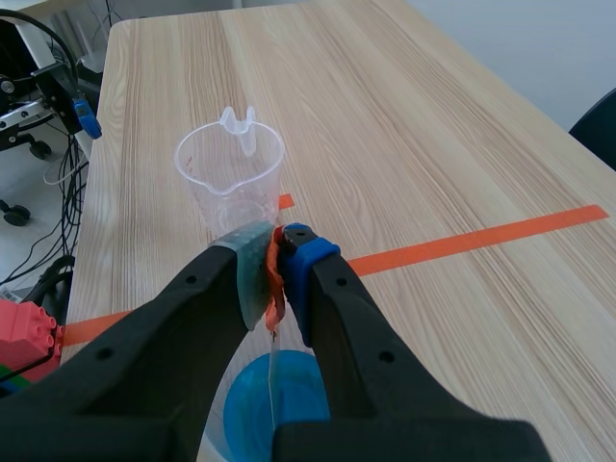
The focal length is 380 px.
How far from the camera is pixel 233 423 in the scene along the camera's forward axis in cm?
25.0

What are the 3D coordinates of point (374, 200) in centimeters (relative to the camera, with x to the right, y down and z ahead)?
(6.5, -3.1, 40.7)

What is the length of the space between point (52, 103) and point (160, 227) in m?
0.15

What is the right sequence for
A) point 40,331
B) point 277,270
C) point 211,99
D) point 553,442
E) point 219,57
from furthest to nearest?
point 219,57 > point 211,99 > point 40,331 > point 553,442 > point 277,270

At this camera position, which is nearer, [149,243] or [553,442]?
[553,442]

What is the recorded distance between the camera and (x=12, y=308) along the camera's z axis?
0.28 metres

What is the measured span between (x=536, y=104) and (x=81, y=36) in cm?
140.2

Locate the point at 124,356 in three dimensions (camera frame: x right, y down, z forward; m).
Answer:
(-0.032, 0.022, 0.063)

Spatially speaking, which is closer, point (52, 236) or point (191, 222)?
point (191, 222)

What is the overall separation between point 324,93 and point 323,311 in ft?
1.67

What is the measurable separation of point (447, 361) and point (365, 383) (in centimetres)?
26.4

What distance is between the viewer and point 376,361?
65 mm

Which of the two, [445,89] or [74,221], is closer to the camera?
[445,89]

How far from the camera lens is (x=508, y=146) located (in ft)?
1.54

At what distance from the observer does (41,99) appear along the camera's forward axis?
359 mm

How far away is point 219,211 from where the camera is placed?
325mm

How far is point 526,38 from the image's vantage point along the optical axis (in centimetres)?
87.2

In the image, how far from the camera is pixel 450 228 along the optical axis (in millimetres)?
382

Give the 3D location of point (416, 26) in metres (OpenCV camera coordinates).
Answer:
(0.193, -0.384, 0.707)

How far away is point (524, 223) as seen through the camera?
0.39 meters

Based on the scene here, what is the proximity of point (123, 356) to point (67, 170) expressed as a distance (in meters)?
1.46

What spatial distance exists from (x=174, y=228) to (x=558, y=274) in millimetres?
373

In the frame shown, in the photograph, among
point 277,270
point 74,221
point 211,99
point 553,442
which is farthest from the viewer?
point 74,221
